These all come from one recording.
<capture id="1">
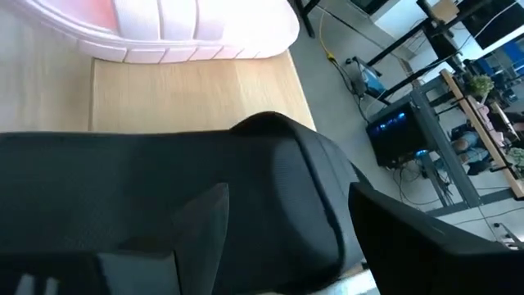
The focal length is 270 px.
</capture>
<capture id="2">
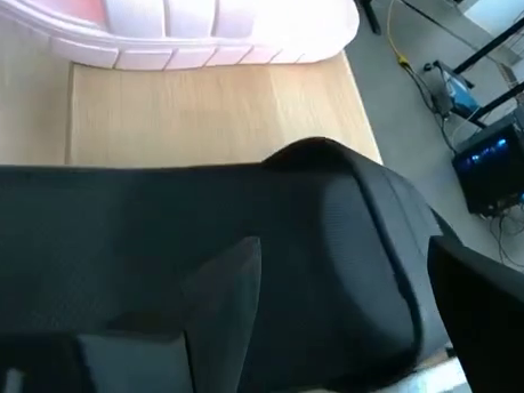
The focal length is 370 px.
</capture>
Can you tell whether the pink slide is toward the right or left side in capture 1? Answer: Left.
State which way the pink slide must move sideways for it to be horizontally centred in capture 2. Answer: Right.
